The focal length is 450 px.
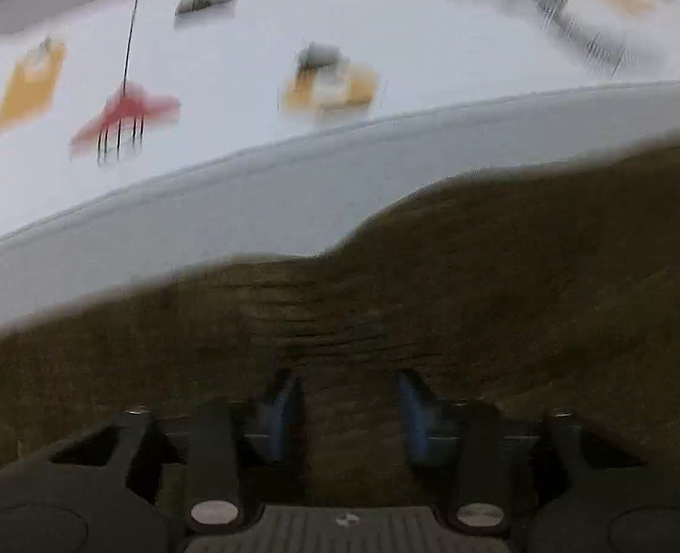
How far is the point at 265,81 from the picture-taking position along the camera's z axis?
27.3 cm

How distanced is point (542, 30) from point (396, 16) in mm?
124

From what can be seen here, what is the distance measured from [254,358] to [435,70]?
0.226m

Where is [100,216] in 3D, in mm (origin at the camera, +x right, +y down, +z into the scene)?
(-130, -32, 221)

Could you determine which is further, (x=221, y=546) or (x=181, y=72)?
(x=181, y=72)

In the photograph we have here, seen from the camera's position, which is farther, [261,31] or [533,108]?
[261,31]

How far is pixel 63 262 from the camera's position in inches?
8.18

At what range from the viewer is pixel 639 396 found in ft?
0.452

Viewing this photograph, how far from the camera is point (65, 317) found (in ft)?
0.510

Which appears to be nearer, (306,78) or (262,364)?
(262,364)

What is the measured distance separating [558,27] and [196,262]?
343mm

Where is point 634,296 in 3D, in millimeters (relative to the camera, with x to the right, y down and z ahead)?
(114, 8, 149)

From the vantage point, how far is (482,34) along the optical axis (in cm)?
30.1

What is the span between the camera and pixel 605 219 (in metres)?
0.157

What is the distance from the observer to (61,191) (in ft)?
0.764

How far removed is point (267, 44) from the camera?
0.296 m

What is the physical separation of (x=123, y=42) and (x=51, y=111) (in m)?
0.091

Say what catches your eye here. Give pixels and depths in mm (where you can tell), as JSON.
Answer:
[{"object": "grey bed cover", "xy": [121, 255], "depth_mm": 208}, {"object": "pants", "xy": [577, 291]}]
